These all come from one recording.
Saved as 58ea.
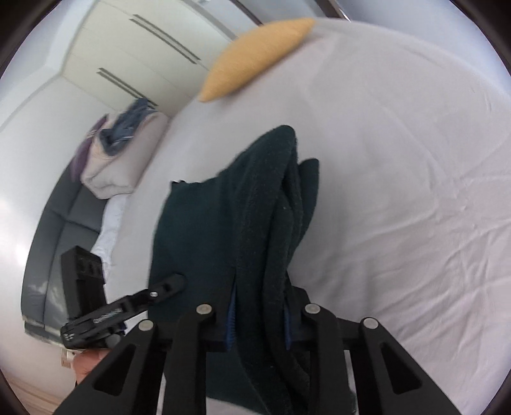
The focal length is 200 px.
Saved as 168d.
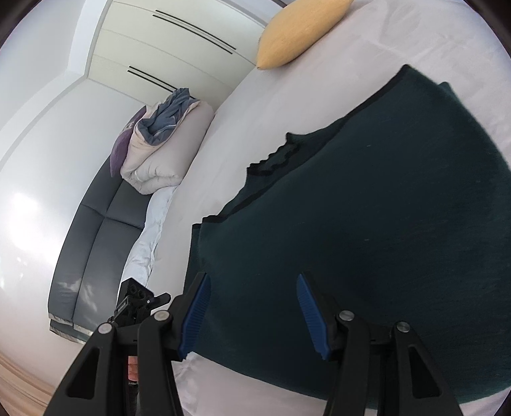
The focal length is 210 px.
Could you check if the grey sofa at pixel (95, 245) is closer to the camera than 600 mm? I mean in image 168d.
no
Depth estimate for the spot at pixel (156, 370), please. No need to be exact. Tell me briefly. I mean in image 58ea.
Roughly 51 mm.
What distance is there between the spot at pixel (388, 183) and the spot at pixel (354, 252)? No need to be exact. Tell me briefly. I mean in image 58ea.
Around 65 mm, point to point.
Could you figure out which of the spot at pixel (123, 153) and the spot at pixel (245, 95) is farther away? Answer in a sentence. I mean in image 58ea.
The spot at pixel (123, 153) is further away.
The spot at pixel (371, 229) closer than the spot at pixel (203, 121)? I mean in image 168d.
yes
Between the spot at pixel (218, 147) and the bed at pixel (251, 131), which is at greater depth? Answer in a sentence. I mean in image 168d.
The spot at pixel (218, 147) sits farther back.
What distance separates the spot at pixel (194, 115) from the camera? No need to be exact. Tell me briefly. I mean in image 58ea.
About 780 mm from the camera.
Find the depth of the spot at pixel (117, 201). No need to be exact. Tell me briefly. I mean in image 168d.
1376 mm.
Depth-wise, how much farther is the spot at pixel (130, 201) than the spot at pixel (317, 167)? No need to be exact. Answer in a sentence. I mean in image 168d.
My estimate is 1242 mm.
